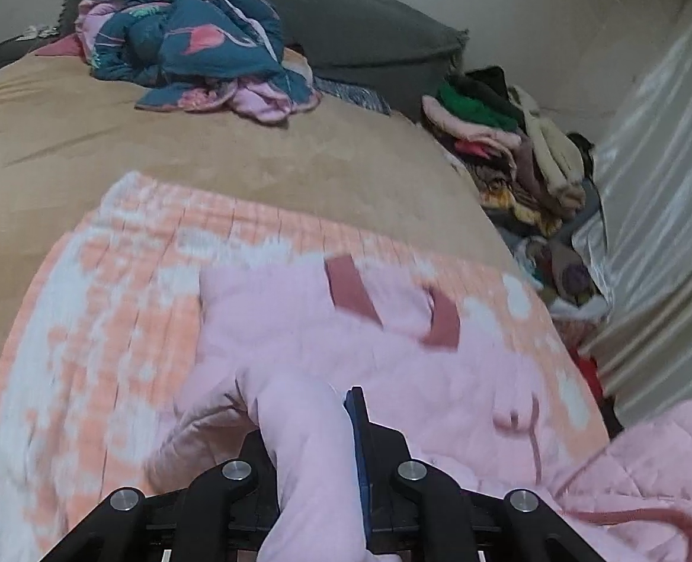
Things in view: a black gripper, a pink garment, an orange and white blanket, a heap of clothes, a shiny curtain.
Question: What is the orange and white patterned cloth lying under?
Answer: It is lying under a pink garment with reddish-brown trim.

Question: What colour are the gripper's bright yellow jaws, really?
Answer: Black

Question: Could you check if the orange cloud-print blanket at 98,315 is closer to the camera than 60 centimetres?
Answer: yes

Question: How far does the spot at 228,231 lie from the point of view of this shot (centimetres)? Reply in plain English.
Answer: Looks like 54.3 centimetres.

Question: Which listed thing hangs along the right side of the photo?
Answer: Curtain

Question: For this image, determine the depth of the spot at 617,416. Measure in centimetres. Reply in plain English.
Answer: That's 132.8 centimetres.

